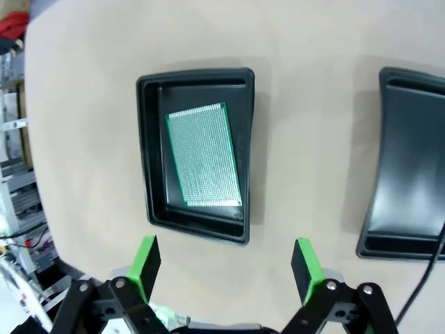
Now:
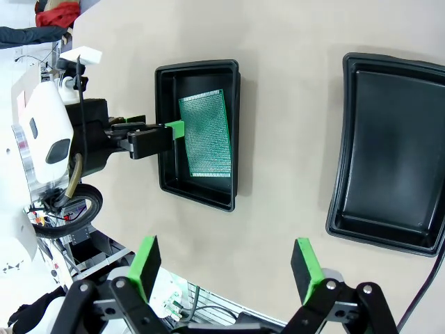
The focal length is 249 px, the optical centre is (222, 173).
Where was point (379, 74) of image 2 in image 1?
[406, 88]
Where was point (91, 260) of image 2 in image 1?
[57, 284]
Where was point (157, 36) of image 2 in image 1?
[134, 38]
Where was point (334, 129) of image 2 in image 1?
[360, 147]
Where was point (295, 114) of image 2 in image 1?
[317, 131]
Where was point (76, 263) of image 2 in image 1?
[43, 290]
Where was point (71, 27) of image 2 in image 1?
[20, 38]
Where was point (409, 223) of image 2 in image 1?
[429, 233]
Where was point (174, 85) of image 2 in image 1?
[161, 97]
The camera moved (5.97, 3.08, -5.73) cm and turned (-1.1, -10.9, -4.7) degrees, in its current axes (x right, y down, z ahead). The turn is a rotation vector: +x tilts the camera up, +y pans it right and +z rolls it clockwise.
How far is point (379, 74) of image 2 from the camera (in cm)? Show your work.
Same point in image 1: (406, 88)
Lens distortion: too large to triangulate
Depth ≈ 20.5 cm
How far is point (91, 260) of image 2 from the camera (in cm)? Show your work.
Same point in image 1: (57, 284)
Lens distortion: too large to triangulate
Depth ≈ 240.4 cm
